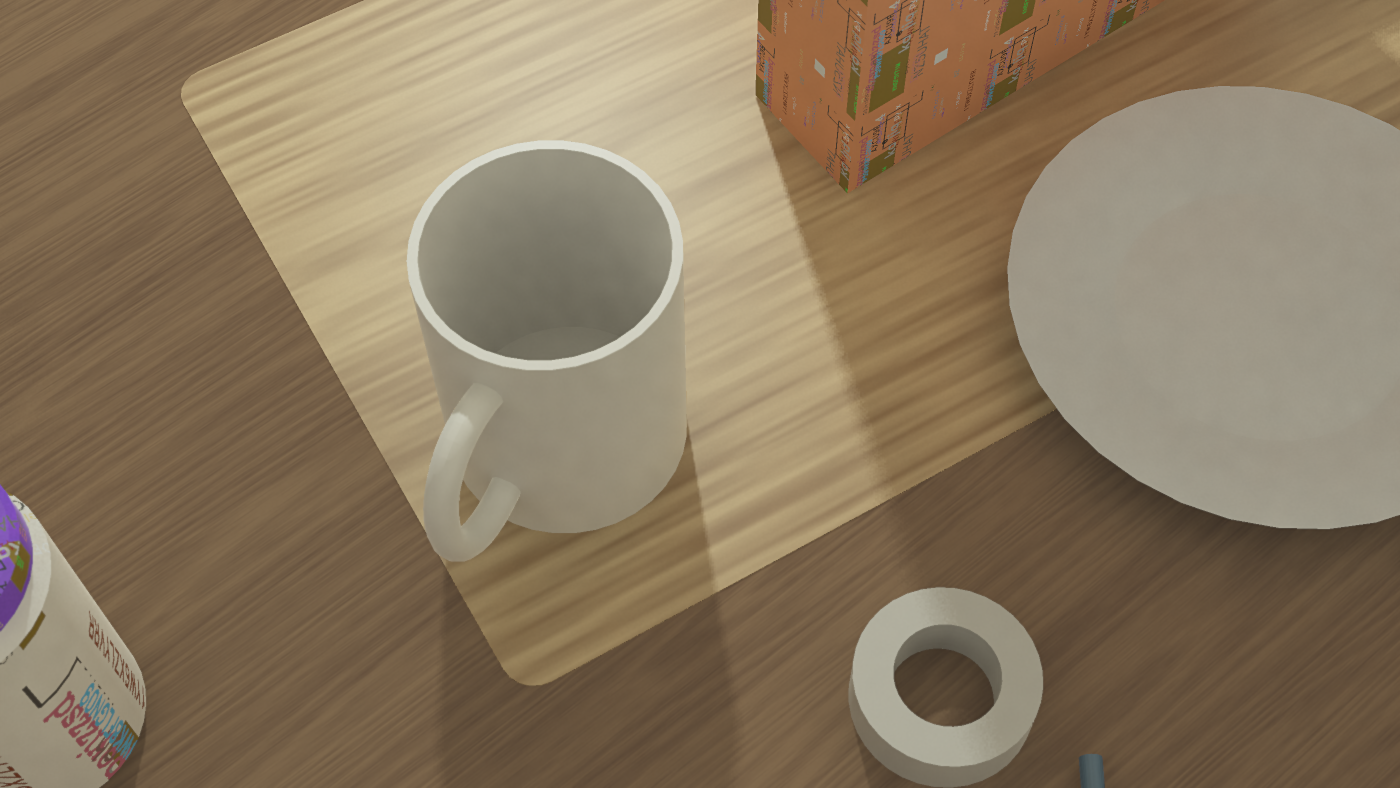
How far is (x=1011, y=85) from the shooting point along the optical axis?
68.5cm

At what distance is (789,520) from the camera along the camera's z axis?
0.61m

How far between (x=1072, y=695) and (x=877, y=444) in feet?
0.34

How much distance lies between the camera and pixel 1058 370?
2.022 ft

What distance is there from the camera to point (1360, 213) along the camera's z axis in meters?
0.66

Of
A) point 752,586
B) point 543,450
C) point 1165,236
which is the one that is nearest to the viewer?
point 543,450

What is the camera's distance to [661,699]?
57.8cm

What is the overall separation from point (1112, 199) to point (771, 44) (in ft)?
0.42

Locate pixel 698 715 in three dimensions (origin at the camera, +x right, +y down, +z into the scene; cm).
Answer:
(0.0, 9.7, 57.5)

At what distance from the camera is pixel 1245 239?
0.65m

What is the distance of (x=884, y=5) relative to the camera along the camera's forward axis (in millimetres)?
589

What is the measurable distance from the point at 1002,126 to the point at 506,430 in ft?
0.78

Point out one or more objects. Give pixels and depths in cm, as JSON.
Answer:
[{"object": "mug", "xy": [549, 293], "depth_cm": 61.9}]

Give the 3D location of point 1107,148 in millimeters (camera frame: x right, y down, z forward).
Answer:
(141, -85, 660)

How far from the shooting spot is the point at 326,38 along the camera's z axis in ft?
2.31

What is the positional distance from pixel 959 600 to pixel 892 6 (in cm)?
18.4

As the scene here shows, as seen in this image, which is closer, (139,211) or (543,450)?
(543,450)

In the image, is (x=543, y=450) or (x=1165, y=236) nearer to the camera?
(x=543, y=450)
